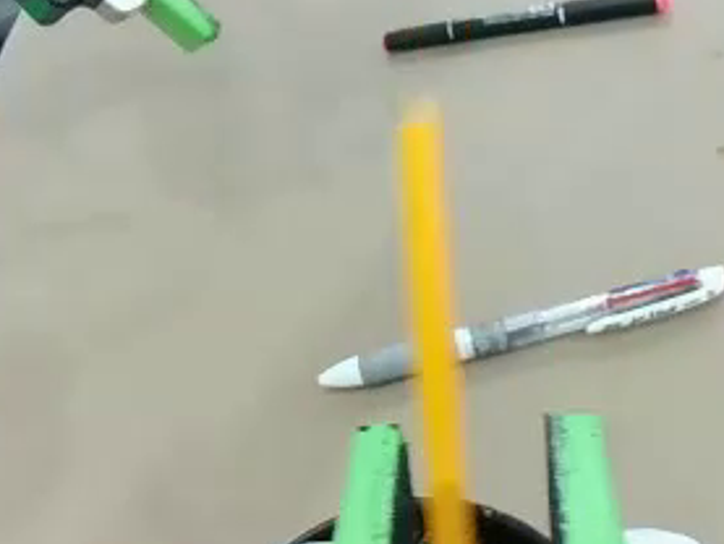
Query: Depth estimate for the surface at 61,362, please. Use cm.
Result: ~39.1 cm
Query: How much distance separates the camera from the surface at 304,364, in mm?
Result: ~346 mm
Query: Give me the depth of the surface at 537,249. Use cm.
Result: ~34.3 cm
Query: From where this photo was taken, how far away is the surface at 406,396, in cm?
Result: ~32.1 cm
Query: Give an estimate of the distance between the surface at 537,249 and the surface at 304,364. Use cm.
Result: ~9.5 cm
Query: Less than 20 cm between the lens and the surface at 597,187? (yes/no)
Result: No
